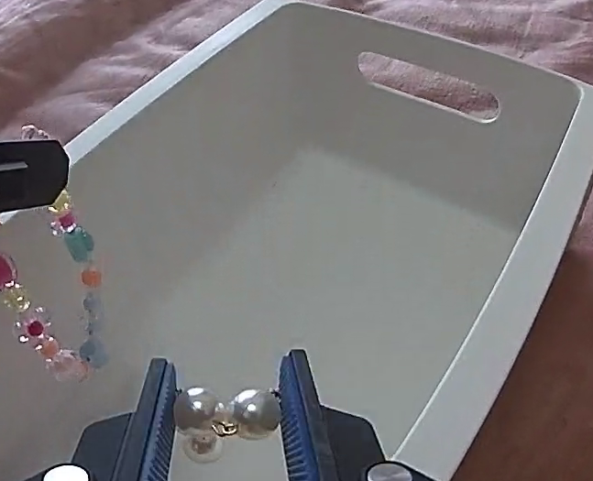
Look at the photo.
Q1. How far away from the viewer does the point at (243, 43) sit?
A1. 0.259m

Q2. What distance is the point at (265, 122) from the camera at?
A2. 0.299m

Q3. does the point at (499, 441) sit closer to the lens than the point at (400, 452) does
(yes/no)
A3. no

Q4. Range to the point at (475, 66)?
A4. 0.241m

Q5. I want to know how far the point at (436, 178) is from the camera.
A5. 0.297m

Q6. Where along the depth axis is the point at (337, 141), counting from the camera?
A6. 0.329m

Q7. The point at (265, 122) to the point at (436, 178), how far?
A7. 0.097m

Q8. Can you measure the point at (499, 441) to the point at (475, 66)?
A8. 0.162m

